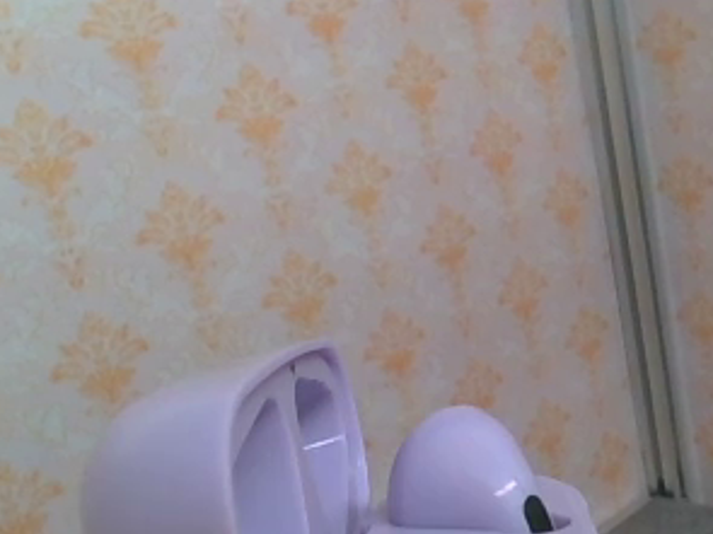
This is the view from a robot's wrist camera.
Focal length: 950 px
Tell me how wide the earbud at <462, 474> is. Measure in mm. Maybe 12 mm.
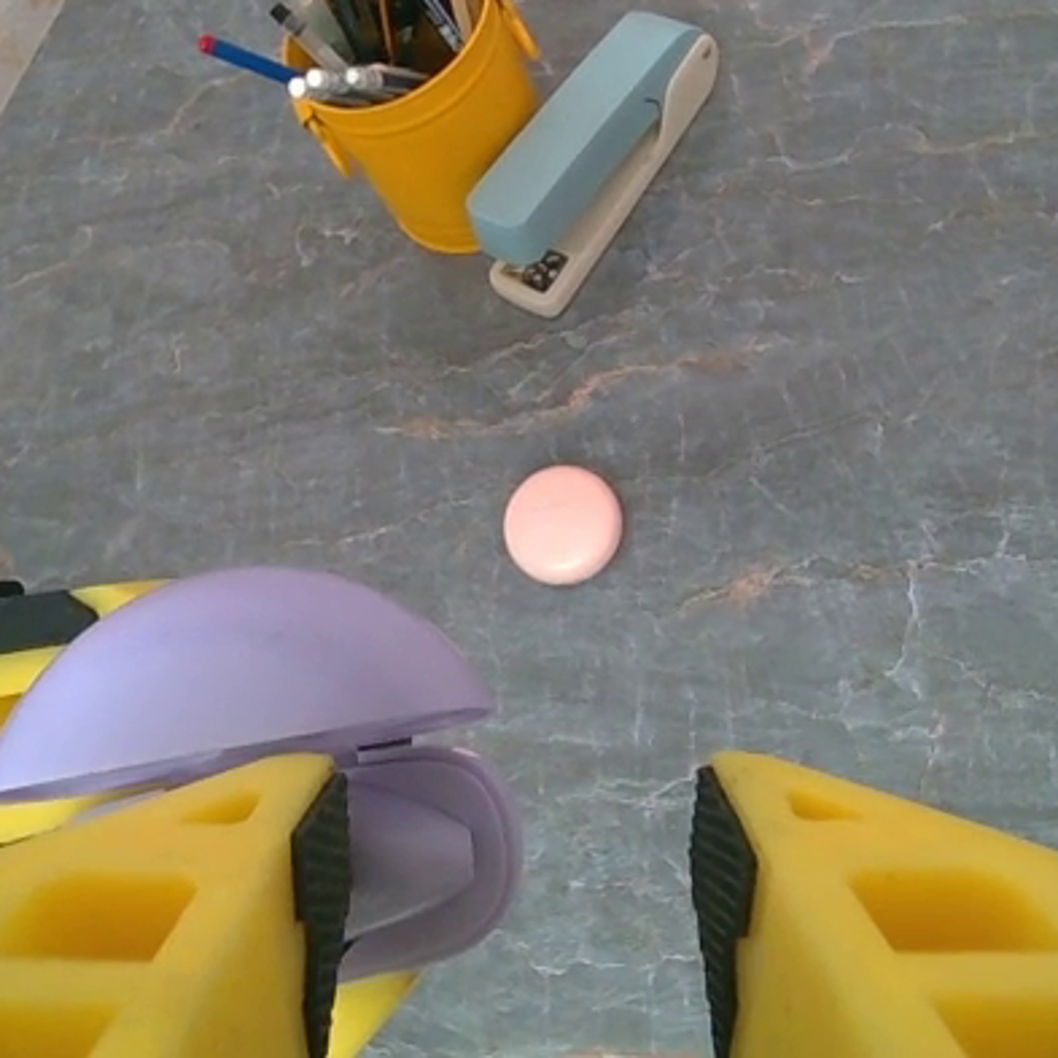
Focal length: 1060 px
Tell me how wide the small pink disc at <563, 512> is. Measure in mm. Maybe 48 mm.
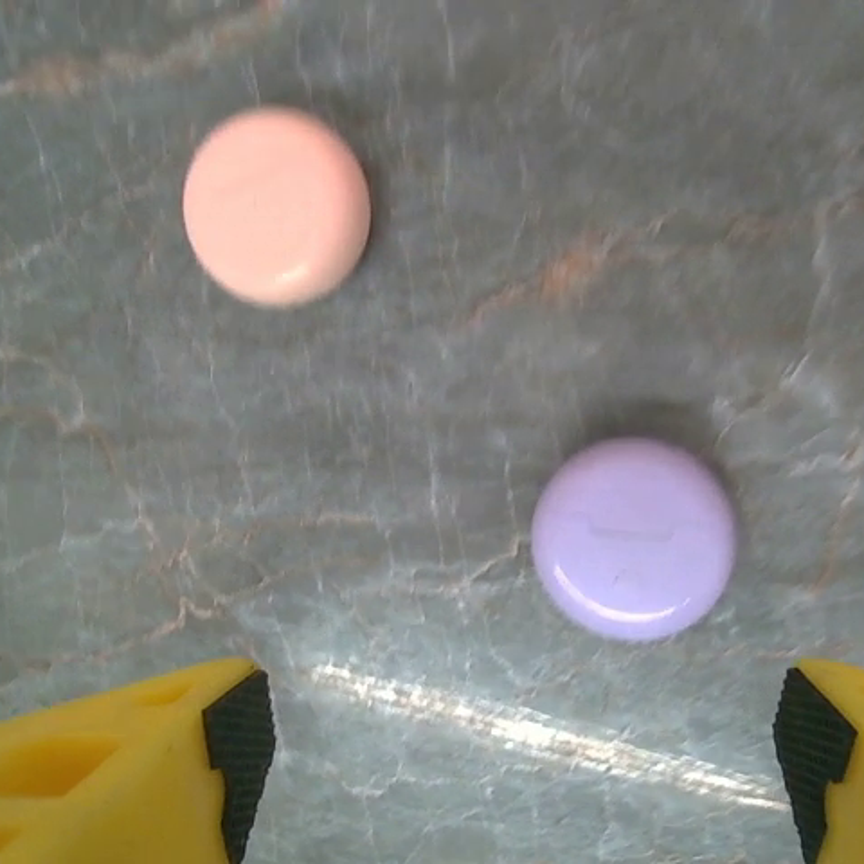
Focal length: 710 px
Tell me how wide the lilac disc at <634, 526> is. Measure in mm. Maybe 48 mm.
